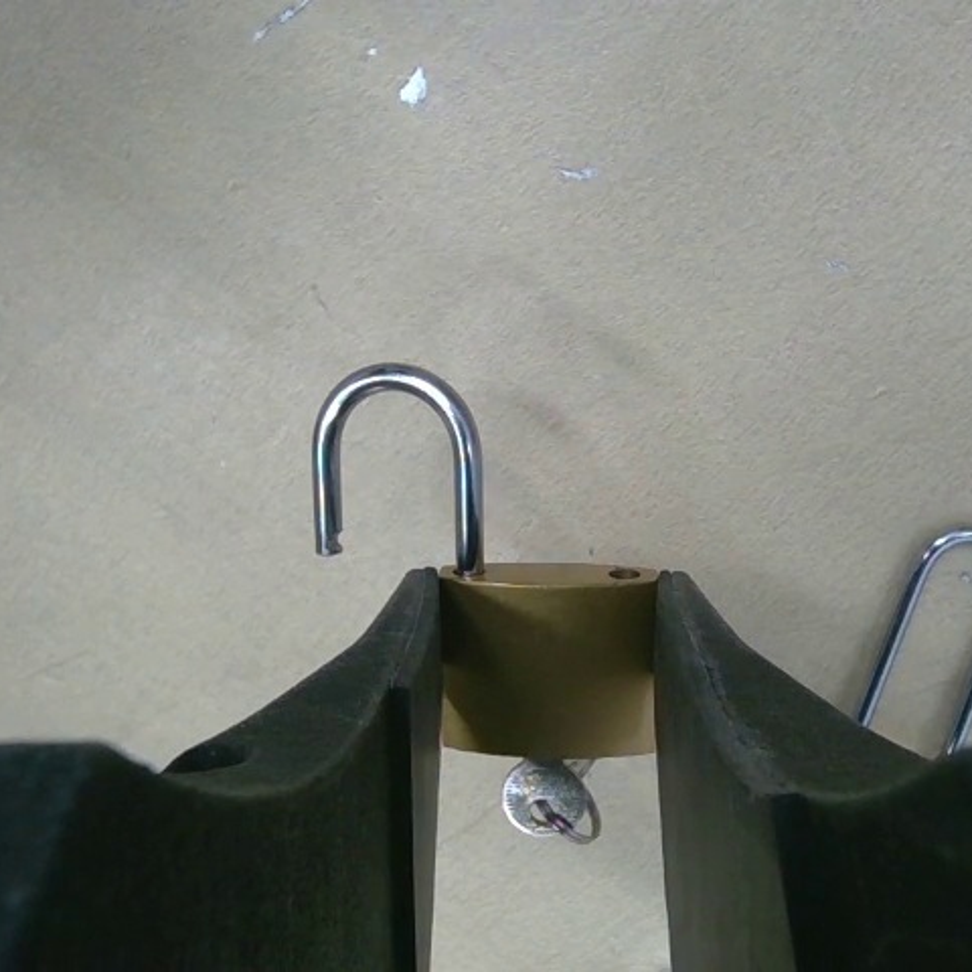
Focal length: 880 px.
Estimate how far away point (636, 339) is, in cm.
18.3
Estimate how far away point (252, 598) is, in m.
0.21
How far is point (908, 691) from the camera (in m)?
0.19
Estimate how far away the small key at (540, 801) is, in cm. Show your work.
Physical span ≈ 1.7 cm
Opposite edges: (503, 801), (594, 801)
Span in pixels = 594 - 503 = 91 px
Depth = focal length · physical span / span in pixels = 880 · 1.7 / 91 = 16.4 cm
